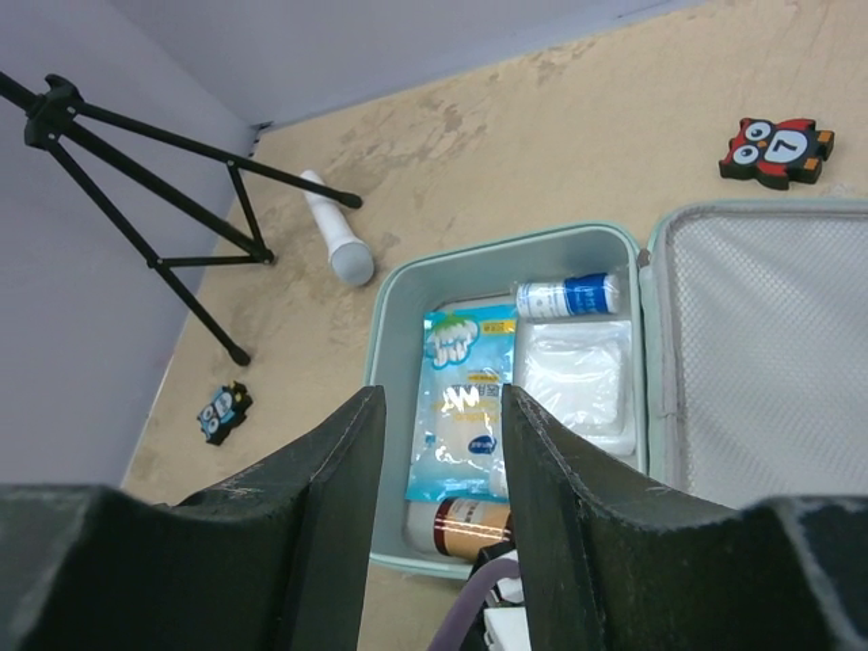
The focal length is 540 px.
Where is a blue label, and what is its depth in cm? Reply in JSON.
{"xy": [586, 292], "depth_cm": 42.2}
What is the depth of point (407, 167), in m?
0.663
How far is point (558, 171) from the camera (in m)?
0.539
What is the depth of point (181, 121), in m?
0.848
